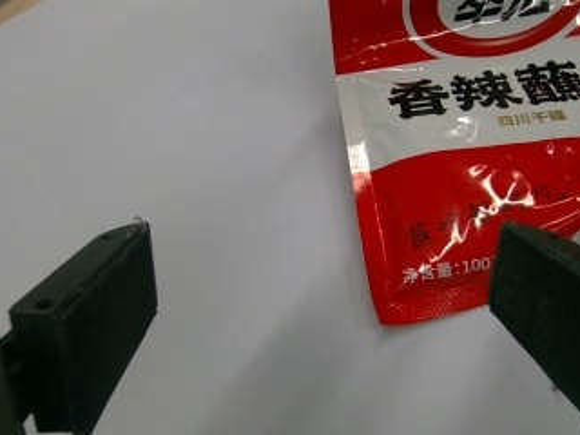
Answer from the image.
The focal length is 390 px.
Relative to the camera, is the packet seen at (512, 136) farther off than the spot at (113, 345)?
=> Yep.
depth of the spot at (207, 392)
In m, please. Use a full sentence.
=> Seen from the camera, the spot at (207, 392) lies at a depth of 0.143 m.
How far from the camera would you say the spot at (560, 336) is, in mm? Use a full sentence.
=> The distance between the lens and the spot at (560, 336) is 66 mm.
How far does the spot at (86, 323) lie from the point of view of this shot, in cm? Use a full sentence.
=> The spot at (86, 323) is at a depth of 6.7 cm.
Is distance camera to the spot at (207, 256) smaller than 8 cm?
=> Nope.
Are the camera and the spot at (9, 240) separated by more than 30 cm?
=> Nope.
